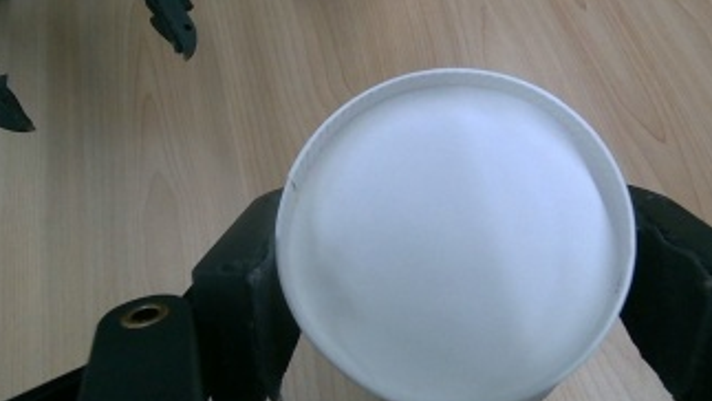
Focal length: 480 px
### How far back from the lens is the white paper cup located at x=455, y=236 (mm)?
79 millimeters

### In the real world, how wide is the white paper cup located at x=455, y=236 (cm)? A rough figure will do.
6 centimeters

